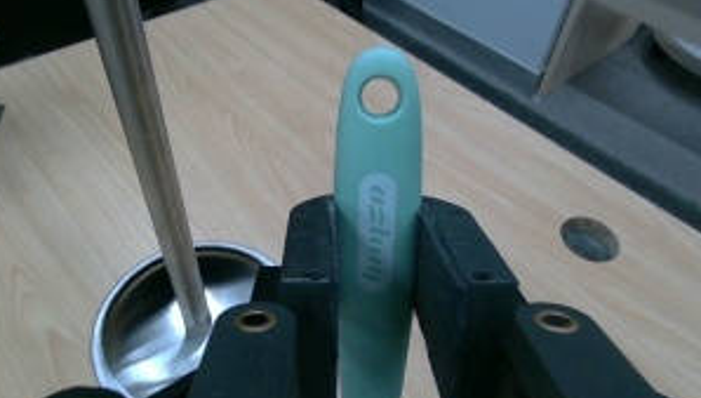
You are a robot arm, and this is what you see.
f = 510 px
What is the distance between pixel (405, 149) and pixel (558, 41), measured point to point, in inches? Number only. 60.7
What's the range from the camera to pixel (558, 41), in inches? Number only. 57.4
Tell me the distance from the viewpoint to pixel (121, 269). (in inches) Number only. 15.1
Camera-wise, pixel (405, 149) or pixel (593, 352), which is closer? pixel (593, 352)
